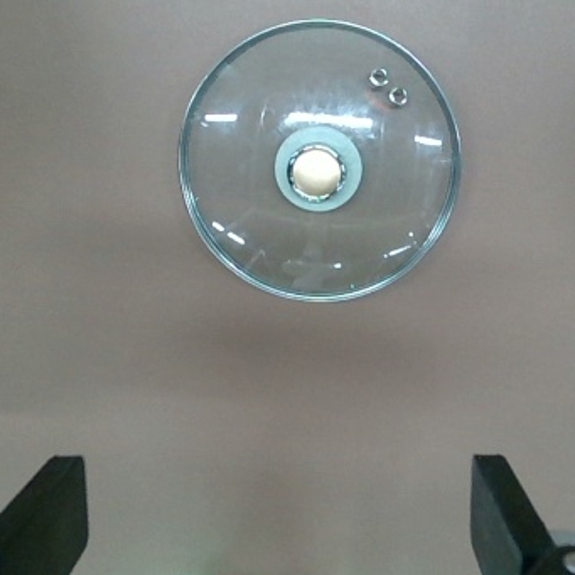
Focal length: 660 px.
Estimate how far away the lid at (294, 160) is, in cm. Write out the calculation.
Physical span ~ 23.8 cm
Edges: (179, 160), (459, 160)
Span in pixels = 459 - 179 = 280 px
Depth = focal length * physical span / span in pixels = 660 * 23.8 / 280 = 56.1 cm
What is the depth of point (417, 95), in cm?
54.4
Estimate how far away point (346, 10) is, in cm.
53.3
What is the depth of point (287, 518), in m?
0.625
